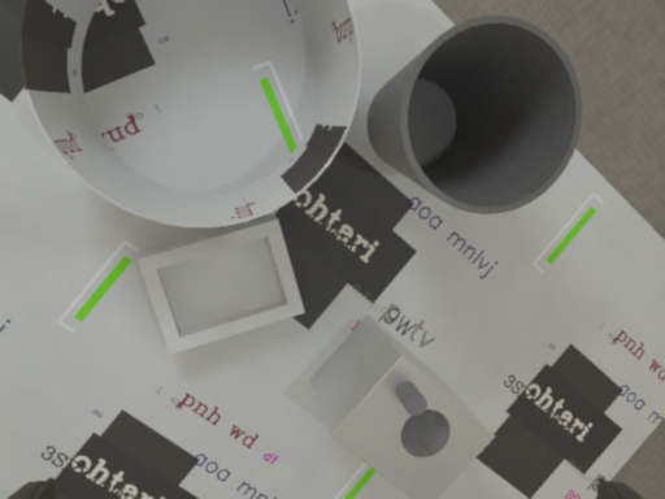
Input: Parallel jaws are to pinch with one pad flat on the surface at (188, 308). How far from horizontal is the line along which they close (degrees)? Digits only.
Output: 90
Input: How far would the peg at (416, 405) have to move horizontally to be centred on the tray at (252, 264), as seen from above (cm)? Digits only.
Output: 10.1
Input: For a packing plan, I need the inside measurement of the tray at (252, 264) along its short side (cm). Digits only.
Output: 4.1
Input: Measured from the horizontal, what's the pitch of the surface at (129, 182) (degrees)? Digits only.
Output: 83
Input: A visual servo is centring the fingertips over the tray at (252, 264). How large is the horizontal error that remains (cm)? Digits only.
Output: 2.5
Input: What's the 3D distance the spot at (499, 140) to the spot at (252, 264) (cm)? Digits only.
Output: 15.3
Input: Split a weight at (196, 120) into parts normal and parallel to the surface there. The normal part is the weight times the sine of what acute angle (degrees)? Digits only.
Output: 90
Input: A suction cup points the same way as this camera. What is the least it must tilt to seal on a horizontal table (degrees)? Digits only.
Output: 15
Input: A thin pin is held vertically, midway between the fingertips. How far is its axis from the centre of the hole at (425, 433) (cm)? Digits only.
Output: 12.0
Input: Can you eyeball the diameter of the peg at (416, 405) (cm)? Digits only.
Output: 1.1
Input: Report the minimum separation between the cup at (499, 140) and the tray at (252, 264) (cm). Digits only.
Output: 6.8
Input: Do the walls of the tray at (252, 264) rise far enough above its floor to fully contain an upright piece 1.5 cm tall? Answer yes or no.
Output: no
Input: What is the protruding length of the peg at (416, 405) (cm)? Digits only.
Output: 1.7
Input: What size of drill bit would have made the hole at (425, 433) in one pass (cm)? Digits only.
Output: 2.7
